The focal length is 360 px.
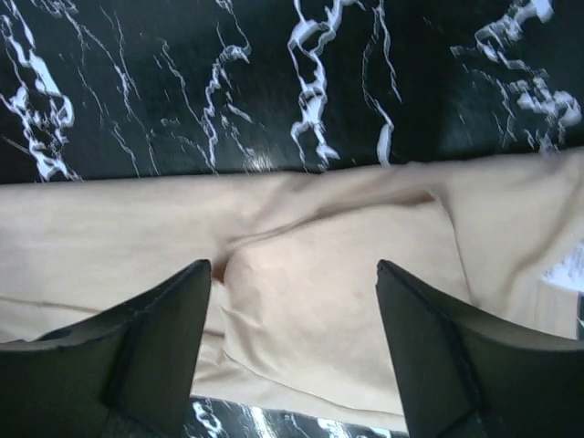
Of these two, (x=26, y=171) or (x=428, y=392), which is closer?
(x=428, y=392)

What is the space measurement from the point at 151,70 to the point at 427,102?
177 millimetres

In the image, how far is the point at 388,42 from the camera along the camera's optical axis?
198mm

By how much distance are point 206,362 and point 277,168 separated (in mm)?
191

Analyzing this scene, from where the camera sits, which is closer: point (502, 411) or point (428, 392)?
point (502, 411)

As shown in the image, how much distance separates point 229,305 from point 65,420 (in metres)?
0.234

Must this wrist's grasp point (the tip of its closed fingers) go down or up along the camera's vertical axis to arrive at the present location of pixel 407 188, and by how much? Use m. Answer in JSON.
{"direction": "up", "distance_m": 0.040}

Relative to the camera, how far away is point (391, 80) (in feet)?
0.675

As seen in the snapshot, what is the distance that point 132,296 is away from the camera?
313 mm

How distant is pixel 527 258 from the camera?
0.211 meters

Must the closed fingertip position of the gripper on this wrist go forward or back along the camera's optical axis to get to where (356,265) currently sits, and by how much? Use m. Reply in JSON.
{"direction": "forward", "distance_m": 0.095}

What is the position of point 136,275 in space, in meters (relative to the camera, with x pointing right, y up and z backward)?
(-0.136, -0.045, -0.304)

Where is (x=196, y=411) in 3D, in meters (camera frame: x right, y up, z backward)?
(-0.103, -0.196, -0.367)

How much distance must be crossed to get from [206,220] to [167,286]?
15.7cm

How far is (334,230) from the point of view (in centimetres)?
23.9

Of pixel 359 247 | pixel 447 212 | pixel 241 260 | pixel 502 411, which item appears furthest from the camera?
pixel 241 260

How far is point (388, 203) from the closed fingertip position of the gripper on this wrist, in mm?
100

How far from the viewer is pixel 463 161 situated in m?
0.211

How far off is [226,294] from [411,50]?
0.705 ft

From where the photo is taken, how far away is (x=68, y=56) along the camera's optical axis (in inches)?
9.59

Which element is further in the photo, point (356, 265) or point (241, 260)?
point (241, 260)

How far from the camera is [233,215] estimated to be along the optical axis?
0.844 ft

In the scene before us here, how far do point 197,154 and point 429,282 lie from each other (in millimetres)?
181

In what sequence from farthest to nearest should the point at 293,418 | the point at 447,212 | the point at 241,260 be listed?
the point at 293,418
the point at 241,260
the point at 447,212

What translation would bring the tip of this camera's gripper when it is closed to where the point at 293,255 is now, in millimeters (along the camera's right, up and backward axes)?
(0, -4, -106)

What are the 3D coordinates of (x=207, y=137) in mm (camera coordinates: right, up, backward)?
(-60, 59, -244)

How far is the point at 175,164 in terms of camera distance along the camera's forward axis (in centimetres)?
25.8
